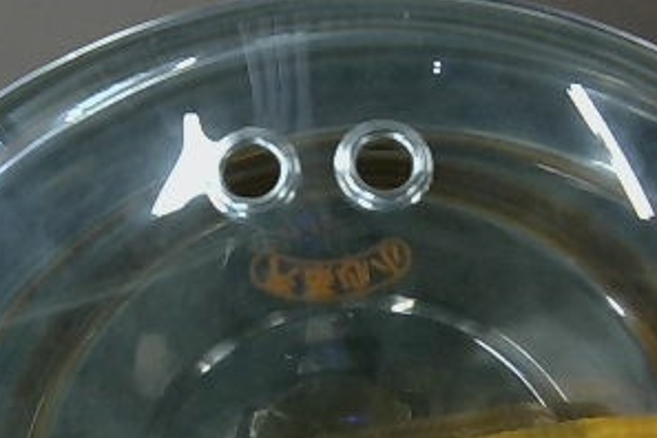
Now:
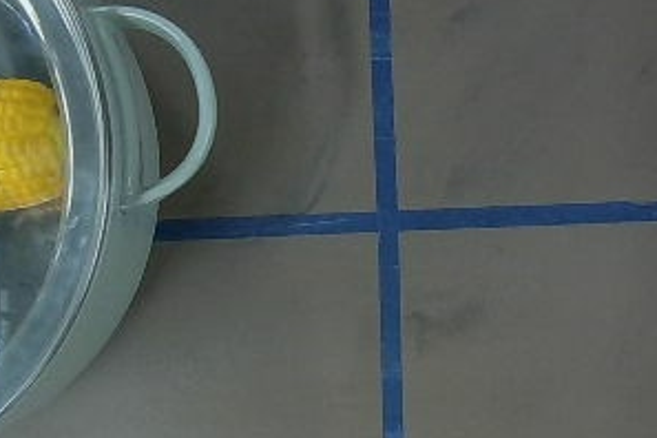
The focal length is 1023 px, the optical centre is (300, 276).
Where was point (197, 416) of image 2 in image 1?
out of view
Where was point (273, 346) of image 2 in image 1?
out of view
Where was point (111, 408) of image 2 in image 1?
out of view
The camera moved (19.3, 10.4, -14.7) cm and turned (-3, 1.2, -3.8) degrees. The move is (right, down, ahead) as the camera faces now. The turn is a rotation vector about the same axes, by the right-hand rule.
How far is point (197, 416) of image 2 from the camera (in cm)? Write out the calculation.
In image 1: out of view, so can't triangulate
Estimated depth ≈ 48.9 cm
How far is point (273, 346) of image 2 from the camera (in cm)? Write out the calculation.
In image 1: out of view, so can't triangulate
Estimated depth ≈ 48.7 cm
